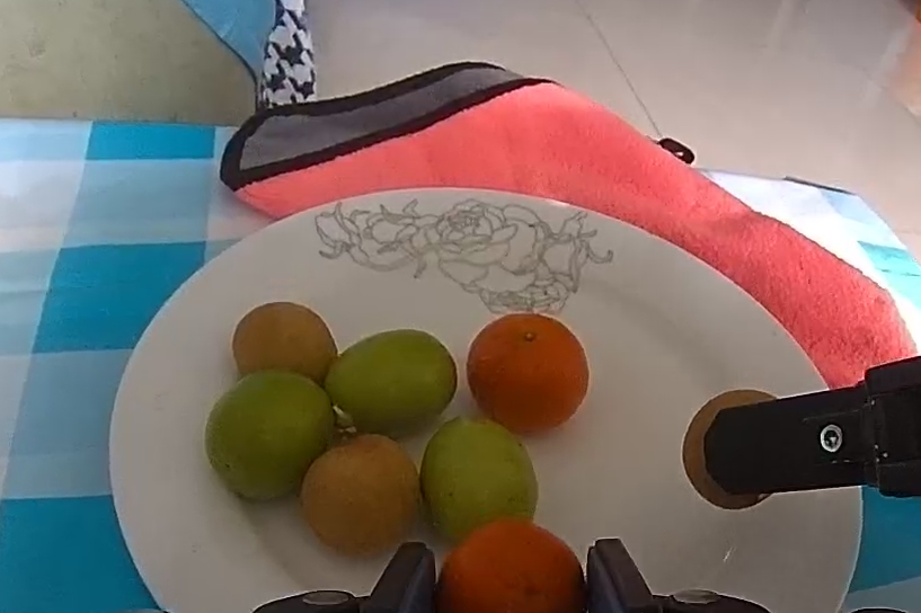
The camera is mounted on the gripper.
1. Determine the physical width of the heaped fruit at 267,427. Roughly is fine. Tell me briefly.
About 1 inch.
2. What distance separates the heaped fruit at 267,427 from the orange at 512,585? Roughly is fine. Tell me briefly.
My estimate is 3 inches.
